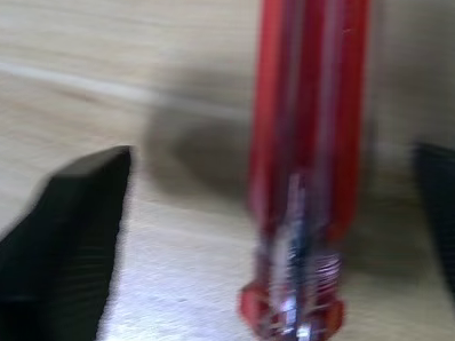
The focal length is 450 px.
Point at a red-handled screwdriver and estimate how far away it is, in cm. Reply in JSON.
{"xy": [310, 106], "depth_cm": 9.2}
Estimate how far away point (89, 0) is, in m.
0.120
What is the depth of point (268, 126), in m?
0.095
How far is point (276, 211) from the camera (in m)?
0.093
